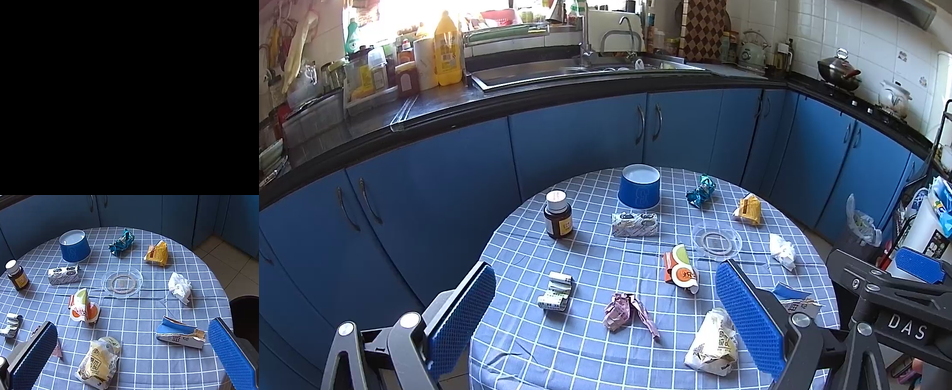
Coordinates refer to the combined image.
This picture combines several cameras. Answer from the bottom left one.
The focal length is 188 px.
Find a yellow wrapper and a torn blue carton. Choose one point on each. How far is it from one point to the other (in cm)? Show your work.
Yellow wrapper: pixel (157, 253), depth ≈ 44.2 cm
Torn blue carton: pixel (179, 333), depth ≈ 28.6 cm
Offset in the image plane ≈ 14.2 cm
Depth offset = 44.2 - 28.6 = 15.6 cm
Distance = √(offset in the image plane² + depth offset²) = √(14.2² + 15.6²) = 21.1 cm
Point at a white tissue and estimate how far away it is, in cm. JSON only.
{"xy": [180, 286], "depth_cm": 35.8}
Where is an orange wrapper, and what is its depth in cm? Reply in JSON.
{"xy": [83, 307], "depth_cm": 32.3}
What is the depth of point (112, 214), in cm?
78.0
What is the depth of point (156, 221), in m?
0.99
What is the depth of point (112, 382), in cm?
25.7
